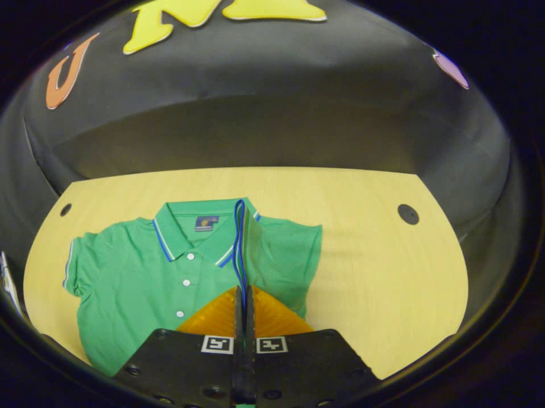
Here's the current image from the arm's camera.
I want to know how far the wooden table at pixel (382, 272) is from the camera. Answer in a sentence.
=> In camera coordinates, the wooden table at pixel (382, 272) has a depth of 21.3 centimetres.
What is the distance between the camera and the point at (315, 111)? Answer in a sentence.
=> The image puts the point at (315, 111) at a depth of 25.8 centimetres.
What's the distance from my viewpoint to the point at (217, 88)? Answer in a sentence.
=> The depth at the point at (217, 88) is 21.4 centimetres.
